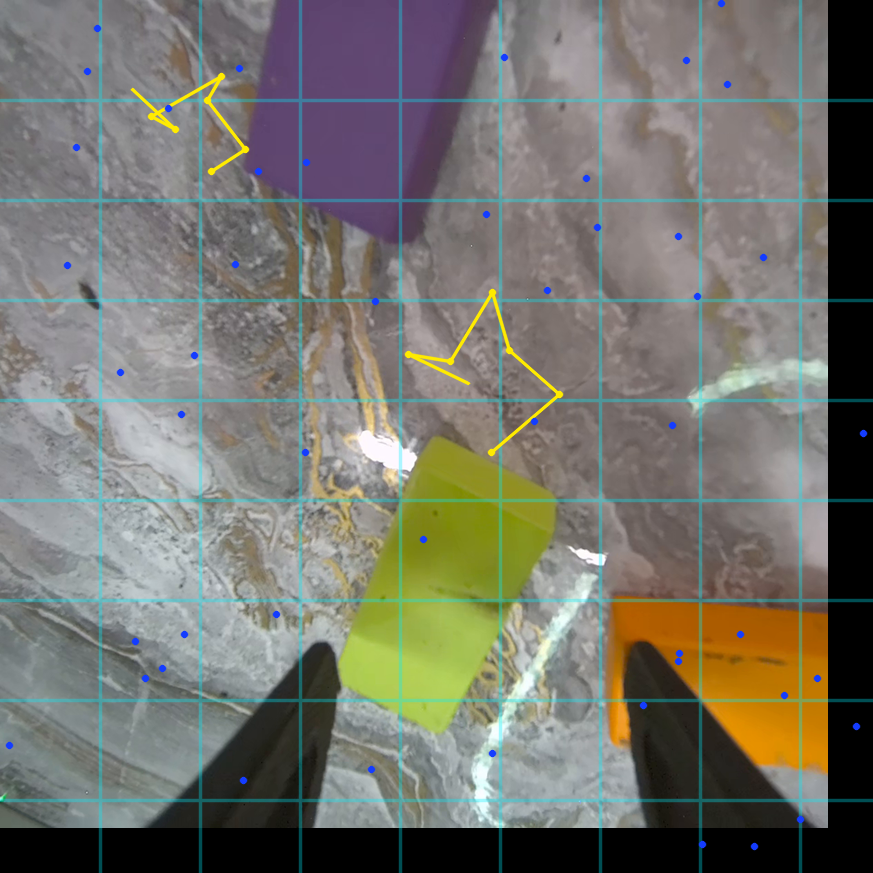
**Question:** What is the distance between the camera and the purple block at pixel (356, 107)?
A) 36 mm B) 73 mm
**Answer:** B

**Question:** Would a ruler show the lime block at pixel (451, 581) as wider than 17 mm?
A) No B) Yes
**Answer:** B

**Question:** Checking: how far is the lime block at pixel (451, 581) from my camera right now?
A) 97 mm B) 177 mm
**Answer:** A

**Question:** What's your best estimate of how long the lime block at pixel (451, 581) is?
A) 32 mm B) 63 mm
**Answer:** B

